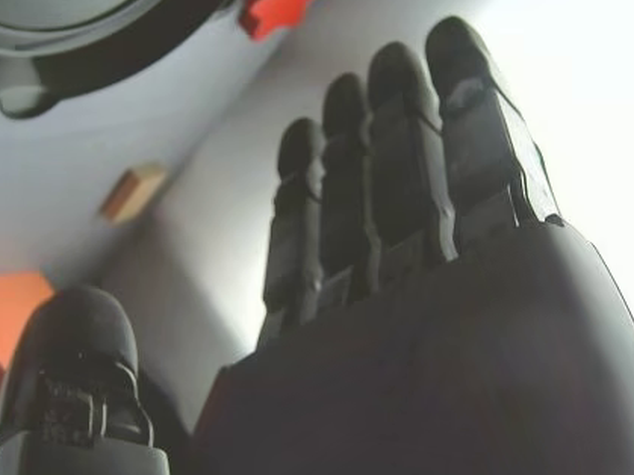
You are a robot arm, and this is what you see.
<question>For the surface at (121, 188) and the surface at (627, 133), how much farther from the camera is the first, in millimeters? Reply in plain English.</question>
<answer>The surface at (121, 188) is more remote from the camera than the surface at (627, 133) by 50mm.</answer>
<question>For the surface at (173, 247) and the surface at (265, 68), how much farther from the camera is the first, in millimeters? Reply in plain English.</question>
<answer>The surface at (173, 247) is more remote from the camera than the surface at (265, 68) by 97mm.</answer>
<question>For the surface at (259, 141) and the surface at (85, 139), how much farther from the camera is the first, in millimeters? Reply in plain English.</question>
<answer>The surface at (259, 141) is more remote from the camera than the surface at (85, 139) by 95mm.</answer>
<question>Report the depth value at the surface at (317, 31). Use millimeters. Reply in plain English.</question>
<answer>Relative to the camera, the surface at (317, 31) sits at a depth of 320mm.</answer>
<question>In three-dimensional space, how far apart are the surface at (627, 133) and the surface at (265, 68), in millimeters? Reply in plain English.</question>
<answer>The surface at (265, 68) lies at a distance from the surface at (627, 133) of about 236mm.</answer>
